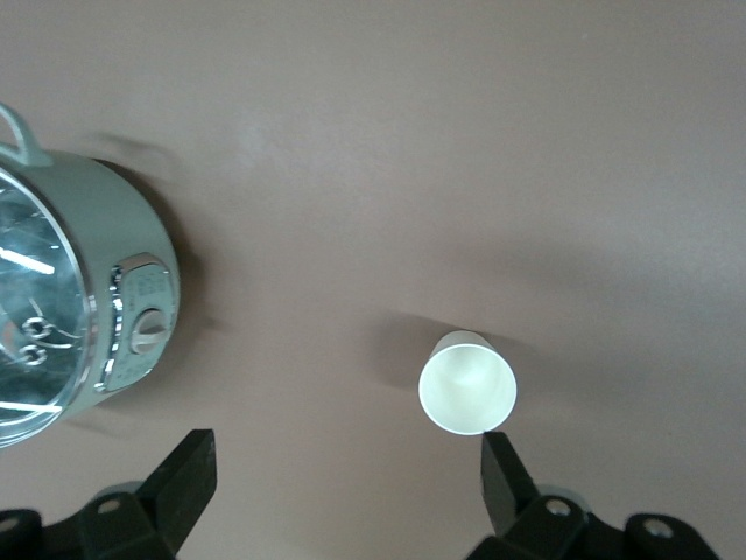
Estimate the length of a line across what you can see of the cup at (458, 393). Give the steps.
Actual span ≈ 8.2 cm
Opposite edges: (432, 419), (498, 354)
Apparent span = √((498 - 432)² + (419 - 354)²) = 93 px
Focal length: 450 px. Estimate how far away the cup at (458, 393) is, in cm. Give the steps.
Distance from the camera = focal length × actual span / apparent span = 450 × 8.2 / 93 = 39.7 cm
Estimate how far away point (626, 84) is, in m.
0.38
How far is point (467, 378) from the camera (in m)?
0.42
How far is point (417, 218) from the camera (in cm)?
42.3
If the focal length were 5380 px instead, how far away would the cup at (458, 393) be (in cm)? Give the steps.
Distance from the camera = focal length × actual span / apparent span = 5380 × 8.2 / 93 = 474.4 cm
